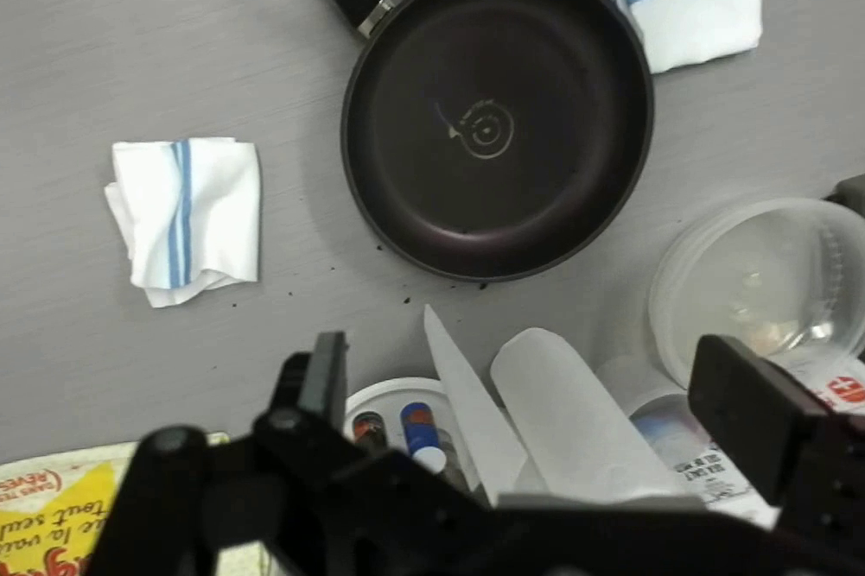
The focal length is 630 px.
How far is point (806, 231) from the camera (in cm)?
62.4
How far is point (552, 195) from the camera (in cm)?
68.8
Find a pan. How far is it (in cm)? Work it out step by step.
Position in the image: (497, 128)
Edge pixels: (341, 127), (651, 127)
Span in the image = 651 - 341 = 310 px
True span ≈ 29.2 cm
Depth = focal length × true span / span in the image = 630 × 29.2 / 310 = 59.3 cm
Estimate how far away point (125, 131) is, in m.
0.63
